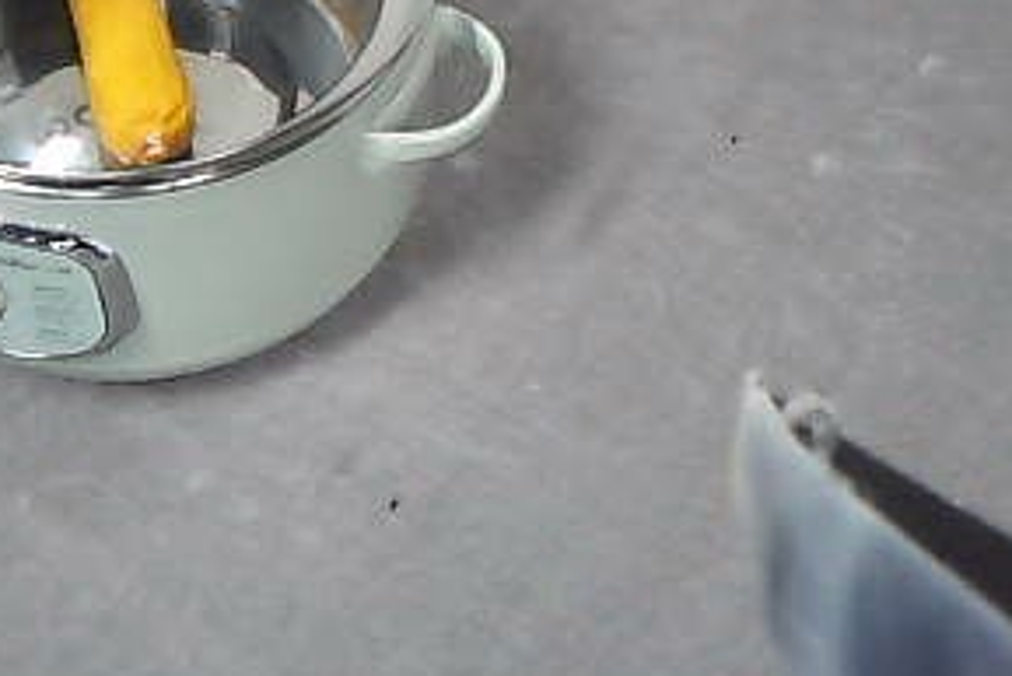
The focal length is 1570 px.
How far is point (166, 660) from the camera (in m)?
0.550
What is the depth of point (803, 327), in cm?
64.4
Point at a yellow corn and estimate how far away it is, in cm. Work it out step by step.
Location: (141, 96)
Opposite edges: (81, 61), (170, 41)
Span in pixels = √((170 - 81)² + (61 - 41)²) = 91 px
True span ≈ 3.5 cm
Distance from the camera = focal length × true span / span in pixels = 1570 × 3.5 / 91 = 60.4 cm
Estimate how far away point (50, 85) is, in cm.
68.6
